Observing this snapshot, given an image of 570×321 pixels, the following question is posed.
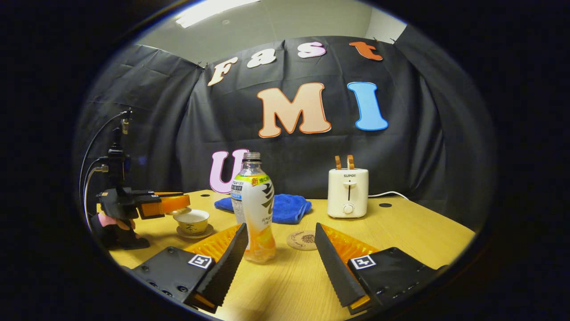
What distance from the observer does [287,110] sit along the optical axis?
745 mm

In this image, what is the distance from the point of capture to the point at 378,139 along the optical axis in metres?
0.57

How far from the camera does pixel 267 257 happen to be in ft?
0.64

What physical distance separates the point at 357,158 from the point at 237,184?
601 millimetres

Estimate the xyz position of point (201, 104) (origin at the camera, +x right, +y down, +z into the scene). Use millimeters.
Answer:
(-722, -587, 983)

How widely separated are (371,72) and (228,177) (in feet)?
3.82

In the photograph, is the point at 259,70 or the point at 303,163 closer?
the point at 303,163

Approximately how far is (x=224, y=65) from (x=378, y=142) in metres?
1.54

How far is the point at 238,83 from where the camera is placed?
901 millimetres

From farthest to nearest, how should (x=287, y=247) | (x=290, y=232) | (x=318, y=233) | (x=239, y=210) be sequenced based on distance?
1. (x=290, y=232)
2. (x=287, y=247)
3. (x=239, y=210)
4. (x=318, y=233)

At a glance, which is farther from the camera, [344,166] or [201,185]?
[201,185]

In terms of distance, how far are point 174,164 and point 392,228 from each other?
4.212 feet

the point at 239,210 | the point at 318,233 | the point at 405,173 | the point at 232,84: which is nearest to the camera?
the point at 318,233

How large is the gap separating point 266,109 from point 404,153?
0.80 metres

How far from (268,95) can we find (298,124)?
0.30 metres

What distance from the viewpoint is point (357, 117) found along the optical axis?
611 mm

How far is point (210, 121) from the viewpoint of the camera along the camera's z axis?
3.070 ft

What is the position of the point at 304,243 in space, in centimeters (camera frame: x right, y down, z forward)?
(4.3, 19.6, 26.6)

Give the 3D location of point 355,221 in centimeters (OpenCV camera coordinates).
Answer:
(21.1, 19.5, 36.1)

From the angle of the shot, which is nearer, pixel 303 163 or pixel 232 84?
pixel 303 163

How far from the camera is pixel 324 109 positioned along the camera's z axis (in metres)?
0.67

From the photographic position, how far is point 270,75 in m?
0.81

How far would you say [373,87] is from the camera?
560mm
